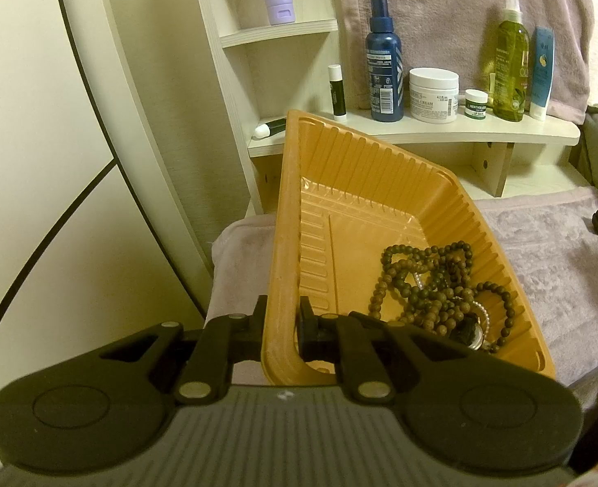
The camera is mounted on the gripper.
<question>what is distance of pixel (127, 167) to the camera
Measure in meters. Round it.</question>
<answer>0.41</answer>
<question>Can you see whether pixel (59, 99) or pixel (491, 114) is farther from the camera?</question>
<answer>pixel (491, 114)</answer>
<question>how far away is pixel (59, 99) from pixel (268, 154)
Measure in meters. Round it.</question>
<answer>0.28</answer>
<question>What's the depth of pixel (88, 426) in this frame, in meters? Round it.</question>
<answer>0.04</answer>
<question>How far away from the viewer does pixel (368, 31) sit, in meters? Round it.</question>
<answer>0.30</answer>
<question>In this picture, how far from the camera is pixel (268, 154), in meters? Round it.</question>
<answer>0.35</answer>
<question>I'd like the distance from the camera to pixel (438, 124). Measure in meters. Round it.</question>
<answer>0.32</answer>
